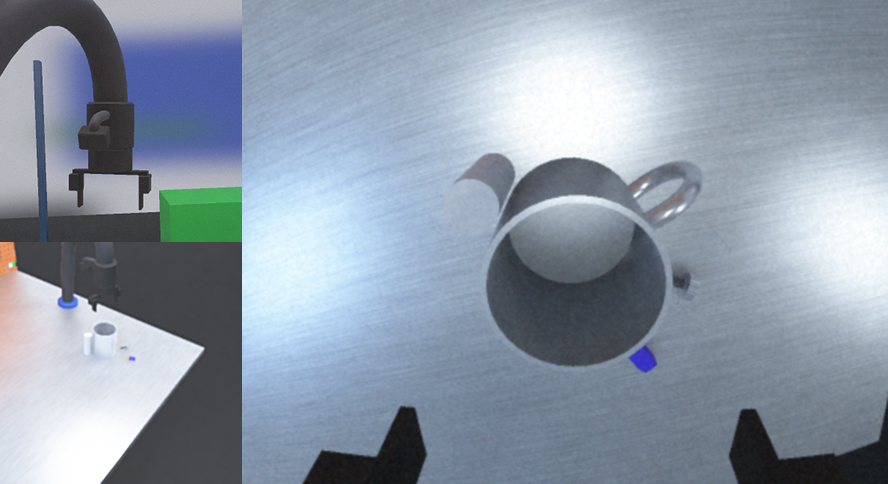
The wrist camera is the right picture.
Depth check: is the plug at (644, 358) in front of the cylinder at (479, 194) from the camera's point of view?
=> no
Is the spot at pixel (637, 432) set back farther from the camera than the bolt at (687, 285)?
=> yes
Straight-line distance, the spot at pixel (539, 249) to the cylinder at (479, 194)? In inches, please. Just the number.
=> 3.8
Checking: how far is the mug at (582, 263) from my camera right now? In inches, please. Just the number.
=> 12.1
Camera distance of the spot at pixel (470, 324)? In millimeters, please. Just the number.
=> 327
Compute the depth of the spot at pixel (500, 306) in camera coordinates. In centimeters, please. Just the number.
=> 22.8
